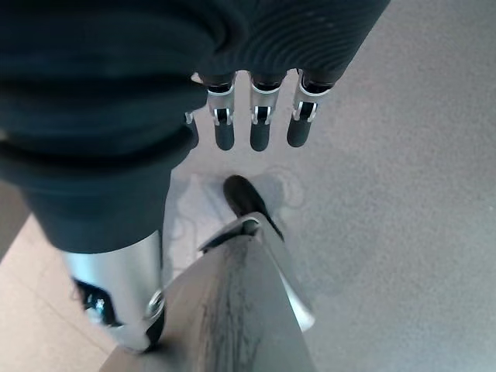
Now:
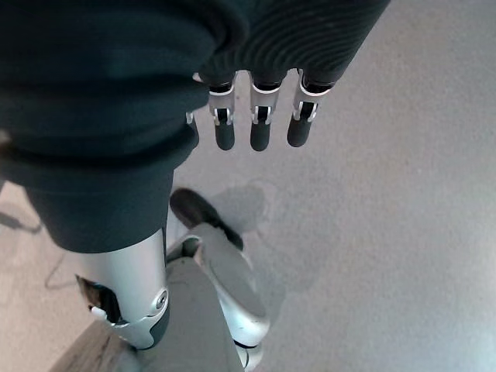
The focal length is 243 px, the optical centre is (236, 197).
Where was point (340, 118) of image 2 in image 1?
[417, 135]
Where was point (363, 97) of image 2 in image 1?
[448, 117]
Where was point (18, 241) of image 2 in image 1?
hidden
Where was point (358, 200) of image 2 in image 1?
[415, 224]
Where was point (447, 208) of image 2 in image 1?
out of view
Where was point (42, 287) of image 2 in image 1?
hidden
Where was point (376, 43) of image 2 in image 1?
[475, 62]
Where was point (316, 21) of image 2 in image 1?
on the gripper
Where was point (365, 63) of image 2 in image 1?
[458, 81]
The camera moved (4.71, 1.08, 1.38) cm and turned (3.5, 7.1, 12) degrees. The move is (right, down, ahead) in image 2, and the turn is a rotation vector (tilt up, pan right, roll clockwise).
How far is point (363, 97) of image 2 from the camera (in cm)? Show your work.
Same point in image 1: (448, 117)
Lens distortion: small
Without the rotation = (448, 117) rotated by (-3.5, -7.1, -12) degrees = (380, 105)
Parallax in x = 380 − 363 = 17 px
Pixels from centre = 380 − 236 = 144 px
Depth = (focal length × move right − pixels from centre × move ahead) / parallax = (243 × 4.71 − 144 × 1.38) / 17 = (1144.53 − 198.72) / 17 = 945.81 / 17 = 55.6 cm
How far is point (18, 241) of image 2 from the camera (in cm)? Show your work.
Same point in image 1: hidden, so can't triangulate
Estimated depth ≈ 55.0 cm
